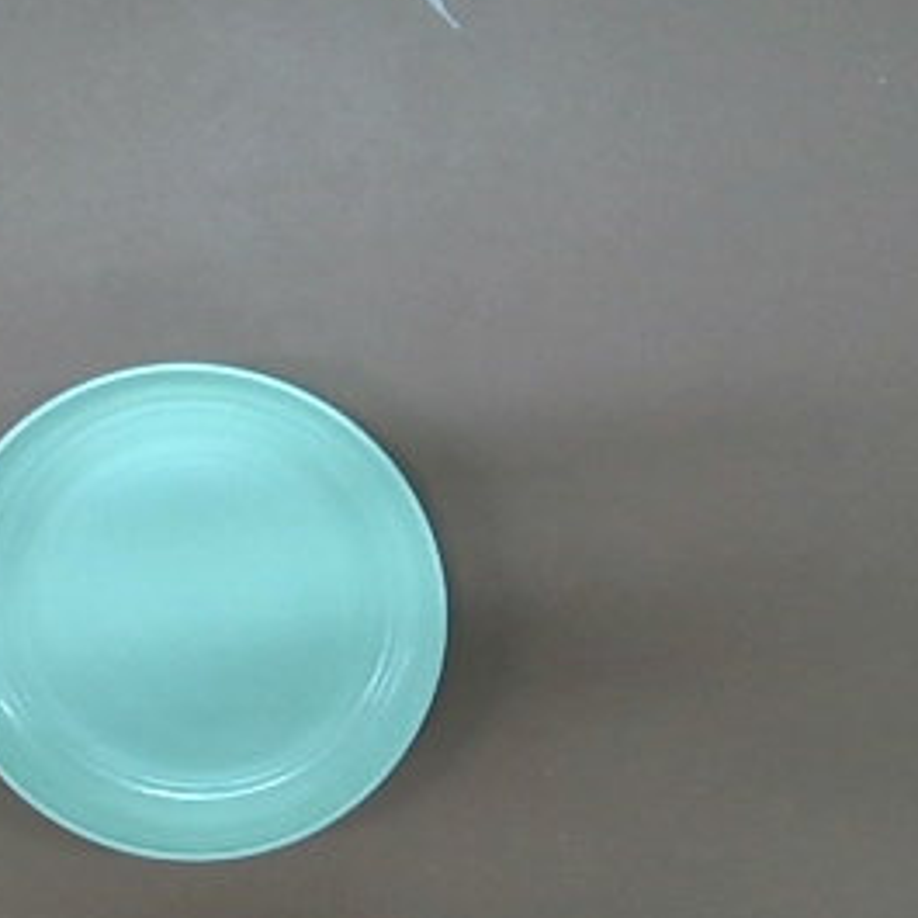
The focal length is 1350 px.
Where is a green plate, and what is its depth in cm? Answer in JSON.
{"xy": [188, 566], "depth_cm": 53.3}
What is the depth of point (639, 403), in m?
0.523
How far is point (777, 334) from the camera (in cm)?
51.6
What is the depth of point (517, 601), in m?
0.537
